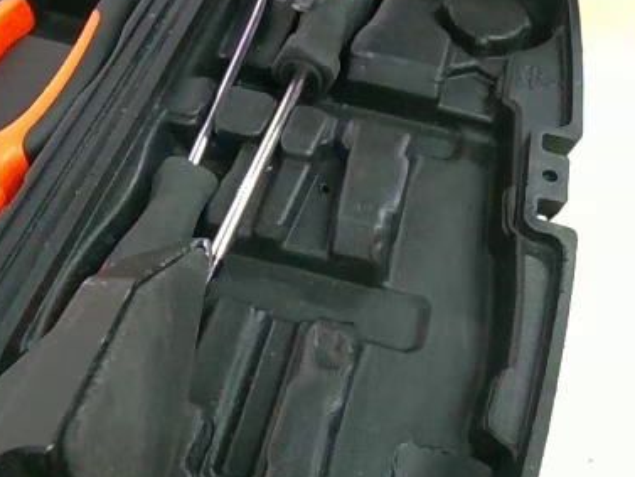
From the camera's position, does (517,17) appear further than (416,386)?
Yes

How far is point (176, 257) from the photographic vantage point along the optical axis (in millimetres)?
94

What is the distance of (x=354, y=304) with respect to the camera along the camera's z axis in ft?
0.662

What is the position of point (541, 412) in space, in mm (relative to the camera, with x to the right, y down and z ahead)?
(57, 44, 165)

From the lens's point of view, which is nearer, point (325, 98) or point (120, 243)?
point (120, 243)

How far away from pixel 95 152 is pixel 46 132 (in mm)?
18

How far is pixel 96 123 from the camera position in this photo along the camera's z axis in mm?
211

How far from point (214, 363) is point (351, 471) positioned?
1.80 inches

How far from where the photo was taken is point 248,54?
0.241 meters

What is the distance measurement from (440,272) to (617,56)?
0.468ft

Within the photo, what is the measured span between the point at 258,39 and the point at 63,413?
203 mm

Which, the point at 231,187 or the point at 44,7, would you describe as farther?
the point at 44,7

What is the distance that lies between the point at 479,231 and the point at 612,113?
0.290 ft

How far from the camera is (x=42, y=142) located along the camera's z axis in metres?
0.209

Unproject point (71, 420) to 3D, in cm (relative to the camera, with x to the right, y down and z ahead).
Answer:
(-2.2, 1.7, 6.3)

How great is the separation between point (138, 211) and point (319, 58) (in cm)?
8.1

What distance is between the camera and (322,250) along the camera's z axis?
20.3cm

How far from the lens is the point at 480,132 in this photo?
0.239 metres

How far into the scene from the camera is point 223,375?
178 mm

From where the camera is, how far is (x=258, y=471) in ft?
0.532

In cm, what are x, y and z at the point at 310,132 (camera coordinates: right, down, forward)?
(-0.2, -3.4, 21.6)
